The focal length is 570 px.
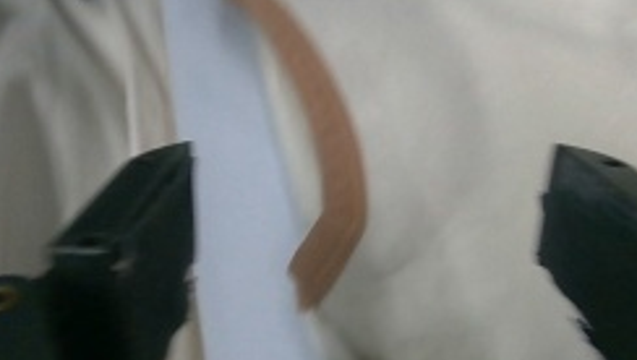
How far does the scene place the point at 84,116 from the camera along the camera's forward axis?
0.748ft

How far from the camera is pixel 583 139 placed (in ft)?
0.527

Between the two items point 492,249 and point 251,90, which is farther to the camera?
point 251,90

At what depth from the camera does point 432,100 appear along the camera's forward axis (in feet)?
0.573

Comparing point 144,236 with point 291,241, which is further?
point 291,241

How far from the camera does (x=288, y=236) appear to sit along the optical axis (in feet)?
0.549

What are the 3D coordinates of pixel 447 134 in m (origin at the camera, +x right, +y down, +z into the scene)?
(0.038, -0.014, 0.169)

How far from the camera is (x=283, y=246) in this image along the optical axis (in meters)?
0.166

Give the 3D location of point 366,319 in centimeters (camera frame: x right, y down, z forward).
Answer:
(1.3, 3.6, 15.1)

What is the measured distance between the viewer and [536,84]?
170 millimetres

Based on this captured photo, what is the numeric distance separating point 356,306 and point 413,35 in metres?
0.091

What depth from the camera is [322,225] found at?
0.163 meters

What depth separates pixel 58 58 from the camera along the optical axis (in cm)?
24.3

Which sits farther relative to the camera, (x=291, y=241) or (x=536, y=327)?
(x=291, y=241)

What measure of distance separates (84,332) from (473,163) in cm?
12.2

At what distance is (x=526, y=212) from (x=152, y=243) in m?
0.111

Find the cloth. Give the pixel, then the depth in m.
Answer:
(573, 11), 0.179 m

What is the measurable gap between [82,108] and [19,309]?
184 mm
